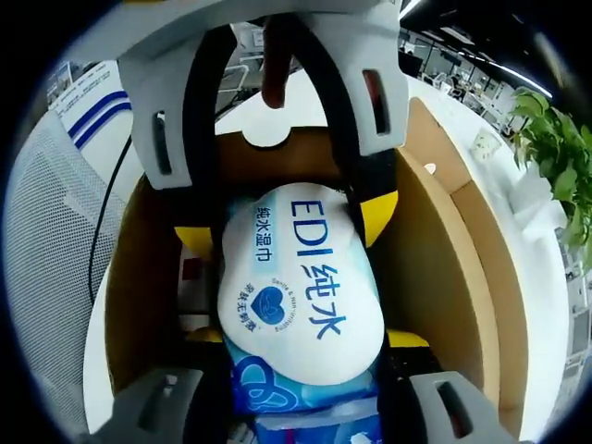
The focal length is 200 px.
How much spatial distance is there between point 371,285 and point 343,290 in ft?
0.05

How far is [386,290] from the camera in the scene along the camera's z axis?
5.06 inches

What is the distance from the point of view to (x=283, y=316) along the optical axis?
0.07 meters

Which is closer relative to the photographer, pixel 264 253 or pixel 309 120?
pixel 264 253

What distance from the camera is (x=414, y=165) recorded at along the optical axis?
0.344 ft

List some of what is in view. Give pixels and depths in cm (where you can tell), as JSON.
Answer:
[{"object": "grey mesh chair", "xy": [46, 259]}, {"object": "open cardboard shoe box", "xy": [435, 240], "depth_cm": 8.1}, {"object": "green plant", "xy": [555, 157]}]

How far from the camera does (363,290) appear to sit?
8.4 centimetres

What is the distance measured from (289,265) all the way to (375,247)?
8.1cm

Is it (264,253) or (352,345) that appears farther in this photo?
(264,253)

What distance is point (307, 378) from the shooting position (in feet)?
0.20

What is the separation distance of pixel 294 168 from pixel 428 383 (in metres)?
0.13

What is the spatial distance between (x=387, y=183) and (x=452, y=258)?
4.6cm

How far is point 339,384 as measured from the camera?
65mm

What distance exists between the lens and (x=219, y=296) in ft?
0.26

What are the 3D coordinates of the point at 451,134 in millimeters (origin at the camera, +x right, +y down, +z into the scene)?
(377, -270, 347)

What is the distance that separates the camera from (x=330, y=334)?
7.1 cm

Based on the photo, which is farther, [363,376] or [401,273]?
[401,273]

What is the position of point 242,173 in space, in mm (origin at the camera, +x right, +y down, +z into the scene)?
(-40, -42, 116)
